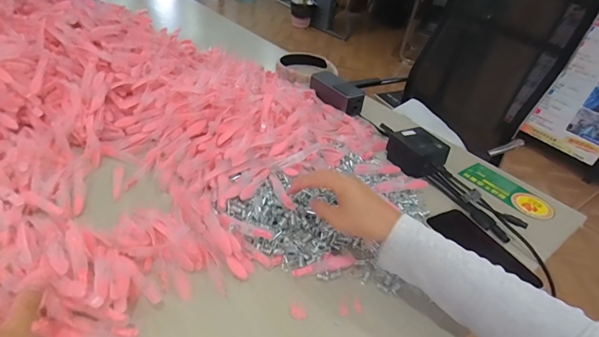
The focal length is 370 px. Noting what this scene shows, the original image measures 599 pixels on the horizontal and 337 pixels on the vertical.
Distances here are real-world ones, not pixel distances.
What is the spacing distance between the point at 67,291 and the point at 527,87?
2.555 meters

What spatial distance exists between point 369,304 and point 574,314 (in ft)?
0.598

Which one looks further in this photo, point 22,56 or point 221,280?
point 22,56

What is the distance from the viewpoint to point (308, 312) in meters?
0.381

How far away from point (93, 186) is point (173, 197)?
0.108 metres

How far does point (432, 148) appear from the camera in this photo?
59.4 cm

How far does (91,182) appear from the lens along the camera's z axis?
499mm

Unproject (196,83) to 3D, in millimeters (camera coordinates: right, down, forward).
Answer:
(-176, -145, 626)

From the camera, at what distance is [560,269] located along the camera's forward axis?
140.8 cm

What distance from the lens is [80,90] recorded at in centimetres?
57.7

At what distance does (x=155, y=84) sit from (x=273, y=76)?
297 mm

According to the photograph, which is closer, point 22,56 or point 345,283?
point 345,283

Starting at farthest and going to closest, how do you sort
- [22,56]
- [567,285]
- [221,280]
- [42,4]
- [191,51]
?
1. [567,285]
2. [191,51]
3. [42,4]
4. [22,56]
5. [221,280]

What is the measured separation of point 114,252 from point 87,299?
0.221 feet

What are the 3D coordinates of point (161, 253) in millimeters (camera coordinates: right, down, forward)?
(-155, 96, 411)

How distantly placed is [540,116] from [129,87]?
2.167 meters

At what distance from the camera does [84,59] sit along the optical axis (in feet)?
1.975

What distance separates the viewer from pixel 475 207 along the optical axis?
1.790ft

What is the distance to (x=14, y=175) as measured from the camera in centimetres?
48.2

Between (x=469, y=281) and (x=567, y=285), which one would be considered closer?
(x=469, y=281)

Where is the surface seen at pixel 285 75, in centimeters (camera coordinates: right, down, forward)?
(-3.3, -21.9, 85.8)

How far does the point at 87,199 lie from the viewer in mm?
475

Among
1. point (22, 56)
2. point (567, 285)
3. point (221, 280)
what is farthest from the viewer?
point (567, 285)
